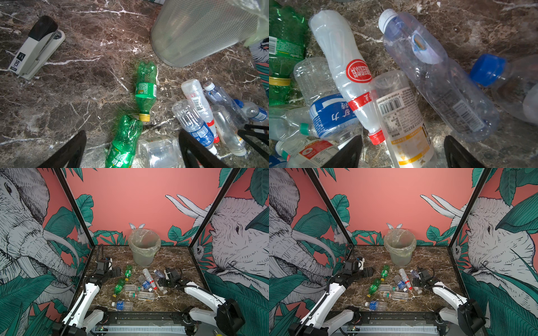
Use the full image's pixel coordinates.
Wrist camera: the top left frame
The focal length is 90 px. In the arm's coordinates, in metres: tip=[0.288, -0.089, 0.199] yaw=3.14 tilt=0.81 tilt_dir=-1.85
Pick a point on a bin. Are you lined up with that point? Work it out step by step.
Bin: pixel (203, 33)
Where the gripper would land if it went straight down: (112, 121)
Gap right in the image: about 0.175 m
Gap up in the image: about 0.177 m
Image right, in the arm's axes = (cos(yaw), sin(yaw)) = (cos(3.14), sin(3.14)) = (-1.000, 0.002)
Image up, in the arm's axes = (-sin(yaw), cos(yaw)) = (-0.002, -1.000)
Move = gap right * image right + gap up * image up = 0.175 * (-1.000, 0.002) + 0.177 * (-0.002, -1.000) = (-0.175, -0.177) m
Target = tip + move = (0.288, -0.089) + (-0.175, -0.177) = (0.113, -0.266) m
Distance to move = sqrt((-0.175)^2 + (-0.177)^2) = 0.249 m
Lined up (within 0.02 m)? 0.249 >= 0.02, so no
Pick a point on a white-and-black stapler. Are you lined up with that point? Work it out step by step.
White-and-black stapler: pixel (36, 48)
Where the gripper would land if it went straight down: (112, 121)
Gap right in the image: about -0.190 m
Gap up in the image: about 0.161 m
Image right, in the arm's axes = (cos(yaw), sin(yaw)) = (cos(3.14), sin(3.14)) = (-1.000, 0.002)
Image up, in the arm's axes = (-sin(yaw), cos(yaw)) = (-0.002, -1.000)
Move = gap right * image right + gap up * image up = -0.190 * (-1.000, 0.002) + 0.161 * (-0.002, -1.000) = (0.190, -0.161) m
Target = tip + move = (0.288, -0.089) + (0.190, -0.161) = (0.478, -0.250) m
Distance to move = sqrt(0.190^2 + (-0.161)^2) = 0.249 m
Lined up (within 0.02 m)? 0.249 >= 0.02, so no
